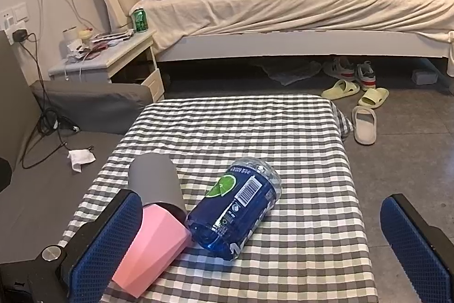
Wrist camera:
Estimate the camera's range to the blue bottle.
10.5 inches
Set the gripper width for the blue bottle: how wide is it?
2.5 inches
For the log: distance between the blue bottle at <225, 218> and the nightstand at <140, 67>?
54.3 inches
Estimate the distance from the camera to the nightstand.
57.0 inches
